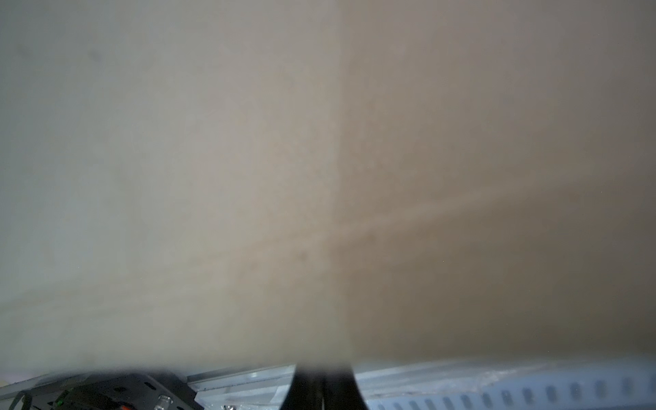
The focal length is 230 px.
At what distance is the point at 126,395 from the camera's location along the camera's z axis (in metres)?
0.184

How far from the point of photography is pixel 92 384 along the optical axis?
0.186 m

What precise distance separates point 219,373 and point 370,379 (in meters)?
0.109

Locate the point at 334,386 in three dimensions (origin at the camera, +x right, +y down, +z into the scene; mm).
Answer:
(3, 47, 62)

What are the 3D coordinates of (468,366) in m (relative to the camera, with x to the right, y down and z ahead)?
(0.080, 0.086, 0.127)

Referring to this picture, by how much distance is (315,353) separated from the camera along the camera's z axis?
0.240 feet

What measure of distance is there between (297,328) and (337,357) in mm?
71

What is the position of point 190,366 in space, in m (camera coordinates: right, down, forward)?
(-0.097, 0.114, 0.168)

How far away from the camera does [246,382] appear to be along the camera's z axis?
16.7 cm

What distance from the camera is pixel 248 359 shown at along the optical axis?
154mm

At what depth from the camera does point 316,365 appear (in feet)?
0.226

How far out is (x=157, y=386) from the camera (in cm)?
17.5

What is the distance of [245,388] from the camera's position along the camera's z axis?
0.561 feet

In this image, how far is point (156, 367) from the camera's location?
0.172 meters
